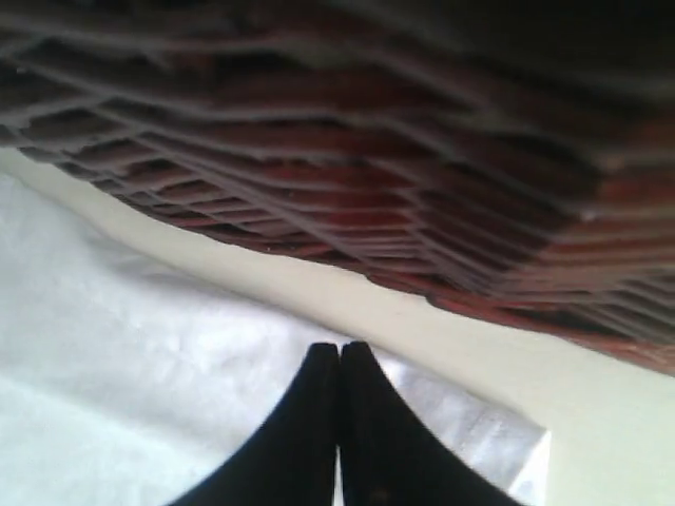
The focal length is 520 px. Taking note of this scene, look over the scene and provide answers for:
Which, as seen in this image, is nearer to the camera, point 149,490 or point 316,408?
point 316,408

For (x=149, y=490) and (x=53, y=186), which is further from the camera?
(x=53, y=186)

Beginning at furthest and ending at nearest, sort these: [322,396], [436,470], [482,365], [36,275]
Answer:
[36,275], [482,365], [322,396], [436,470]

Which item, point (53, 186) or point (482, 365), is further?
point (53, 186)

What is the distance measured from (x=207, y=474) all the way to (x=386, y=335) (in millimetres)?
89

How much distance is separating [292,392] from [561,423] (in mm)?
136

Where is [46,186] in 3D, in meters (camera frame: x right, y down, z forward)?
(-0.144, -0.023, 0.261)

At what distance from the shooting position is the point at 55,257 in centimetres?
25.0

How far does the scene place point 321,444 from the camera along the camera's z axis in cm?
7.4

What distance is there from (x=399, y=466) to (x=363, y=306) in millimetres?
144

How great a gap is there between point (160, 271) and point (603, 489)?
19.3 centimetres

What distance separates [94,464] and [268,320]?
0.092 m

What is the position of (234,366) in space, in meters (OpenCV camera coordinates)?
(-0.042, 0.056, 0.218)

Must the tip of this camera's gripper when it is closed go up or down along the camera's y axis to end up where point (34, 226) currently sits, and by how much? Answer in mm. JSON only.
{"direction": "up", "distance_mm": 37}

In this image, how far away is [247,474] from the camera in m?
0.066

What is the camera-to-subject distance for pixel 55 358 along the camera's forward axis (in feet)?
0.766

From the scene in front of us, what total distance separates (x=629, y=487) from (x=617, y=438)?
0.016 m

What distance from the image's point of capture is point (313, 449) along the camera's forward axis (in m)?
0.073

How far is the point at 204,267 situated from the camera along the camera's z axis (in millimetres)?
233

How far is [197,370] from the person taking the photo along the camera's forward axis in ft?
0.724

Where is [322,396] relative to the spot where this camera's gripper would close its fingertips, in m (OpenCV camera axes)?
(-0.004, -0.006, -0.032)

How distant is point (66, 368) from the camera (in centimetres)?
23.1

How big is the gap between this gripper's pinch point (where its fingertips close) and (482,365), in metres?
0.096

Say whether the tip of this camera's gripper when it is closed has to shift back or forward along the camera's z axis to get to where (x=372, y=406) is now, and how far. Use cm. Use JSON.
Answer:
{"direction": "back", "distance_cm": 3.4}

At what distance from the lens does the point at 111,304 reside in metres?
0.237

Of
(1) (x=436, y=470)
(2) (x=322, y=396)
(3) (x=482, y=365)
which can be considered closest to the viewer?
(1) (x=436, y=470)

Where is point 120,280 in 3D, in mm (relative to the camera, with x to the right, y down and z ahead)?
(-98, 22, 240)
